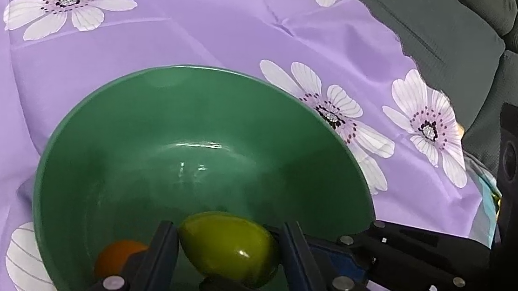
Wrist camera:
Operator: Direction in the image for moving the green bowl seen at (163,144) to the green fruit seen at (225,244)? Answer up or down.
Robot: Down.
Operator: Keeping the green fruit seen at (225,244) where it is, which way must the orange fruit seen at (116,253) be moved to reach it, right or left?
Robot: Right.
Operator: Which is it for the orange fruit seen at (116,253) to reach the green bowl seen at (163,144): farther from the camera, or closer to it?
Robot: Farther.
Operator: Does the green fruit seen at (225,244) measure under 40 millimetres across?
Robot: Yes.
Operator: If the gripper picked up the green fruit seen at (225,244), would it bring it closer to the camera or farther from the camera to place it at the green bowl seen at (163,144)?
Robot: Farther.
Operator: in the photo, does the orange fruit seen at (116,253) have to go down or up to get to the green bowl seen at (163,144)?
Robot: Up.
